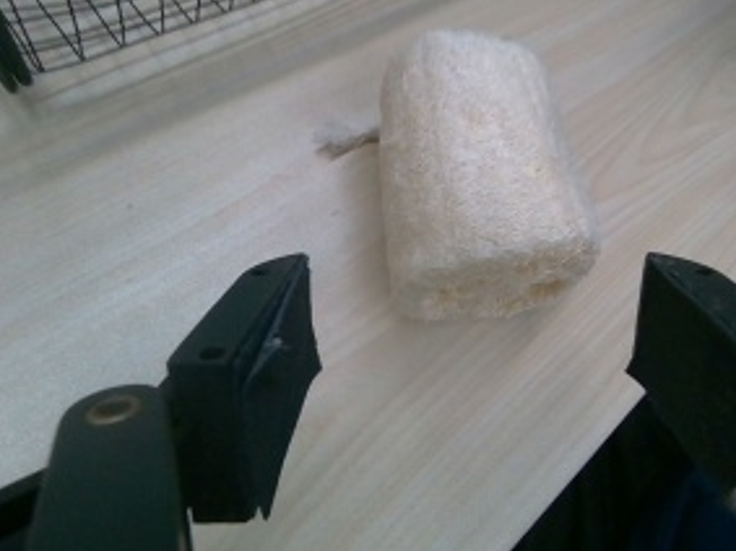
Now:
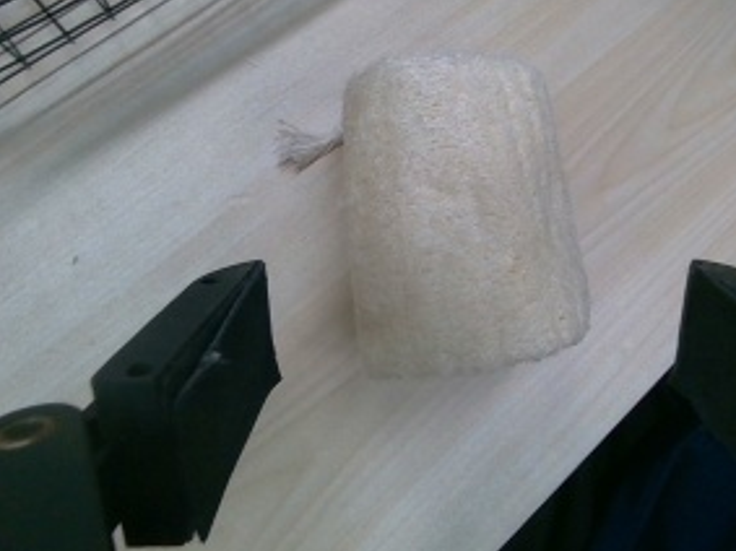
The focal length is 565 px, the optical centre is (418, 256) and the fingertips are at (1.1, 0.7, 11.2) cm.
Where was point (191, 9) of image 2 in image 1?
[252, 31]
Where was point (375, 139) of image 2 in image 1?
[417, 87]
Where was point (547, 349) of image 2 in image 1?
[570, 235]
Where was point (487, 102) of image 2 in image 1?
[506, 63]
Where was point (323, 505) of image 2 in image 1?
[342, 468]
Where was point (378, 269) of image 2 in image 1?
[418, 184]
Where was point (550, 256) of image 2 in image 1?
[564, 173]
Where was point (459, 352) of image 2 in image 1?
[494, 237]
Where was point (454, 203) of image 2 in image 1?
[483, 130]
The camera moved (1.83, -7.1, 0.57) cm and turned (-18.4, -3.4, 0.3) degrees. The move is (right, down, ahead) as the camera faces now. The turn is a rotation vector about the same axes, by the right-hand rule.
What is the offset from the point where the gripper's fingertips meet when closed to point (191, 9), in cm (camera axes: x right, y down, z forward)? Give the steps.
Match in image 1: (252, 31)
Lens distortion: small
Without the rotation = (252, 31) rotated by (18.4, 3.4, -0.3) degrees = (255, -212)
Parallax in y = -212 - 9 = -221 px
Pixels from centre = -212 - 256 = -468 px
Depth = (focal length * move down - pixels from centre * move ahead) / parallax = (565 * (-7.1) - (-468) * 0.57) / (-221) = (-4011.5 - (-266.76)) / (-221) = -3744.74 / (-221) = 16.9 cm
Right of the camera: about -6.9 cm
Down from the camera: about -7.5 cm
From the fingertips = (right, down, depth) - fingertips = (-6.9, -7.5, 16.9) - (1.1, 0.7, 11.2) = (-8.0, -8.2, 5.7) cm
Is that point where the fingertips would close? no
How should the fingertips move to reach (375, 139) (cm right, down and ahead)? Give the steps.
Match in image 1: (417, 87)
Lens distortion: small
Without the rotation = (417, 87) rotated by (18.4, 3.4, -0.3) degrees = (452, -141)
Parallax in y = -141 - 139 = -280 px
Pixels from centre = -141 - 256 = -397 px
Depth = (focal length * move down - pixels from centre * move ahead) / parallax = (565 * (-7.1) - (-397) * 0.57) / (-280) = (-4011.5 - (-226.29)) / (-280) = -3785.21 / (-280) = 13.5 cm
Right of the camera = (x - centre x) * depth / focal length = (375 - 418) * 13.5 / 565 = -1.0 cm
Down from the camera = (y - centre y) * depth / focal length = (139 - 256) * 13.5 / 565 = -2.8 cm
From the fingertips = (right, down, depth) - fingertips = (-1.0, -2.8, 13.5) - (1.1, 0.7, 11.2) = (-2.1, -3.5, 2.3) cm
Is that point where the fingertips would close? no
